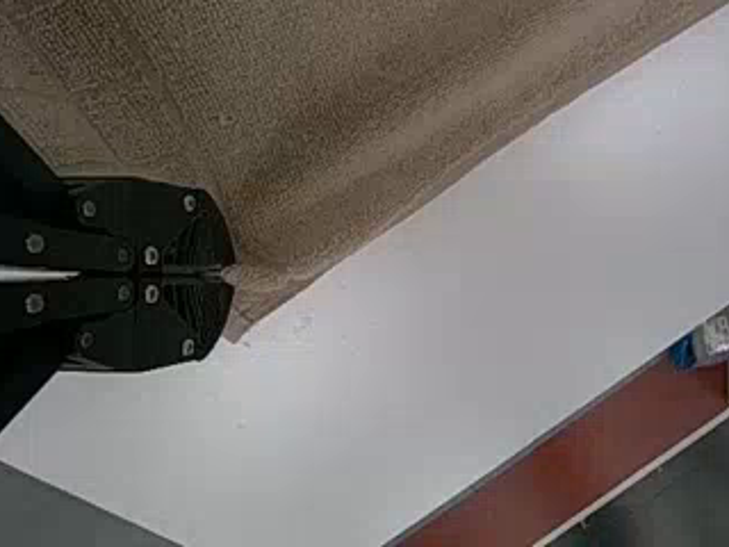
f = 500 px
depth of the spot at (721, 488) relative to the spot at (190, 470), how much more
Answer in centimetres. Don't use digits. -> Two hundred eighty-four centimetres
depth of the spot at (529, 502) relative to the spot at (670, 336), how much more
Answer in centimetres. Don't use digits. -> One hundred eighty-six centimetres
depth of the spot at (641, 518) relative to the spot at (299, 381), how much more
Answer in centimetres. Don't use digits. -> Two hundred sixty-two centimetres
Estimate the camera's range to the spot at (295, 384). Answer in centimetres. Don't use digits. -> Thirty-two centimetres
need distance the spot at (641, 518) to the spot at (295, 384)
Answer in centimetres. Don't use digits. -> Three hundred forty-eight centimetres
